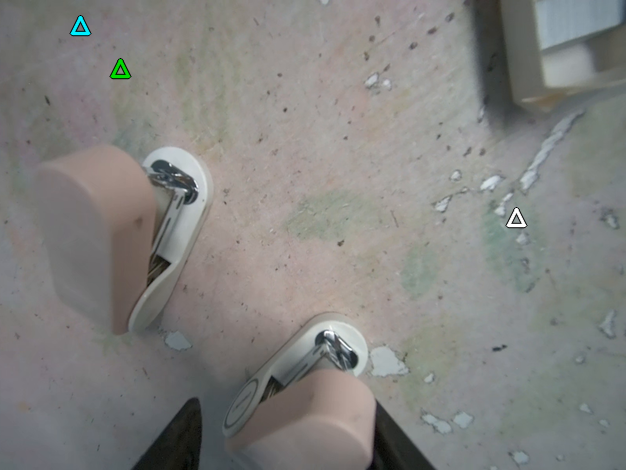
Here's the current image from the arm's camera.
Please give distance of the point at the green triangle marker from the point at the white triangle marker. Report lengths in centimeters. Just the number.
15.2
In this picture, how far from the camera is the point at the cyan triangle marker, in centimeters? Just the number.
9.1
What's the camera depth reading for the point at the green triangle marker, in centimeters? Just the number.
9.4
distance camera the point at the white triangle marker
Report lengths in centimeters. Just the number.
10.4
